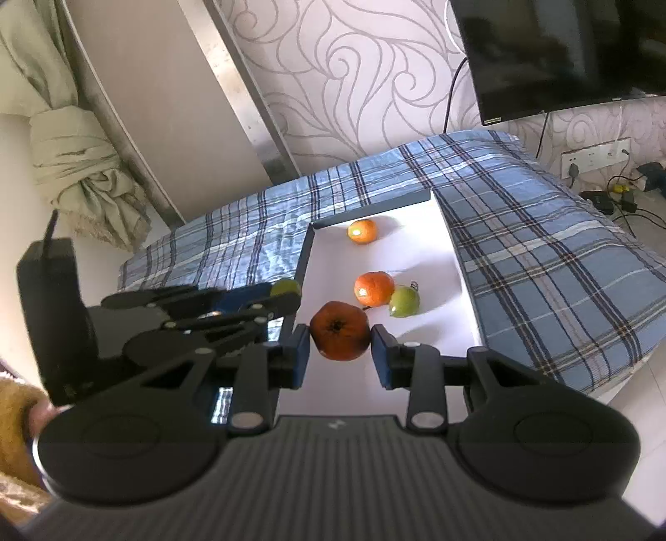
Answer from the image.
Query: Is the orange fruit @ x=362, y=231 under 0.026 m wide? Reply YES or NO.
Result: NO
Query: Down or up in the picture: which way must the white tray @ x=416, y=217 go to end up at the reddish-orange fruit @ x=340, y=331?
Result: down
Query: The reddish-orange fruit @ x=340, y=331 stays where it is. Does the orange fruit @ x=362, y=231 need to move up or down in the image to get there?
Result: down
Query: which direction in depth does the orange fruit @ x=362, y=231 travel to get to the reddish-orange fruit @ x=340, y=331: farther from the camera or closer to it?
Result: closer
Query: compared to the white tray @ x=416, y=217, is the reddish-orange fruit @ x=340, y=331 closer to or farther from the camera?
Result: closer
